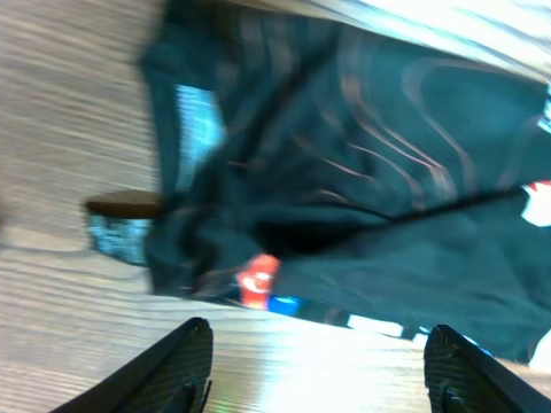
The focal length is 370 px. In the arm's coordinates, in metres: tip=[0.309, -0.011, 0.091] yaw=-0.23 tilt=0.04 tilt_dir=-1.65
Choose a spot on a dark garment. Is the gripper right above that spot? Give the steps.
Dark garment: at (372, 165)
Spot straight below the gripper: (318, 194)
Offset right in the picture ≈ 0.024 m
Offset up in the picture ≈ 0.012 m
Picture right, in the arm's axes = (cos(yaw), sin(yaw)) = (cos(-0.23), sin(-0.23)) = (0.974, -0.228)
Picture up, in the arm's axes = (-sin(yaw), cos(yaw)) = (0.228, 0.974)
Move = offset right × picture right + offset up × picture up = 0.024 × (0.974, -0.228) + 0.012 × (0.228, 0.974) = (0.026, 0.006) m
New position = tip + move = (0.309, -0.011) + (0.026, 0.006) = (0.335, -0.005) m
Distance to move = √(0.026² + 0.006²) = 0.027 m
Lined up (within 0.02 m)? 0.027 ≥ 0.02, so no
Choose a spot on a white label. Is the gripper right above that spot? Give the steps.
White label: at (359, 322)
Spot straight below the gripper: (318, 194)
Offset right in the picture ≈ 0.025 m
Offset up in the picture ≈ -0.091 m
Picture right, in the arm's axes = (cos(yaw), sin(yaw)) = (cos(-0.23), sin(-0.23)) = (0.974, -0.228)
Picture up, in the arm's axes = (-sin(yaw), cos(yaw)) = (0.228, 0.974)
Move = offset right × picture right + offset up × picture up = 0.025 × (0.974, -0.228) + (-0.091) × (0.228, 0.974) = (0.004, -0.094) m
New position = tip + move = (0.309, -0.011) + (0.004, -0.094) = (0.313, -0.105) m
Distance to move = √(0.004² + (-0.094)²) = 0.094 m
Lined up (within 0.02 m)? 0.094 ≥ 0.02, so no
